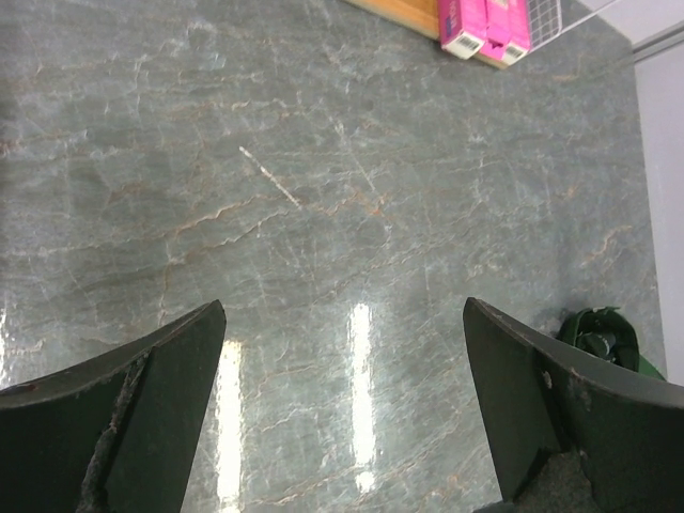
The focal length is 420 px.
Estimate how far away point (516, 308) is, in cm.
49.4
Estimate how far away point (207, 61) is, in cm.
31.7
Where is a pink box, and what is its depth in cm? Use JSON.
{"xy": [462, 16], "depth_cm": 42.3}
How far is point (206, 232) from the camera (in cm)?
30.3
